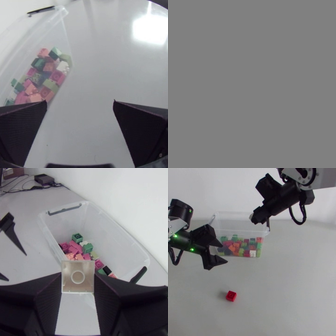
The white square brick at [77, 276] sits 4.1 inches from the camera.
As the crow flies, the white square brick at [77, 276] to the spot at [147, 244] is 21.2 inches.
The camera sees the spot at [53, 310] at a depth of 2.9 inches.
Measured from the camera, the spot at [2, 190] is 26.0 inches away.
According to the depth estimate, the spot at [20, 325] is 1.1 inches from the camera.
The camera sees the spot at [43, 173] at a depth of 36.4 inches.
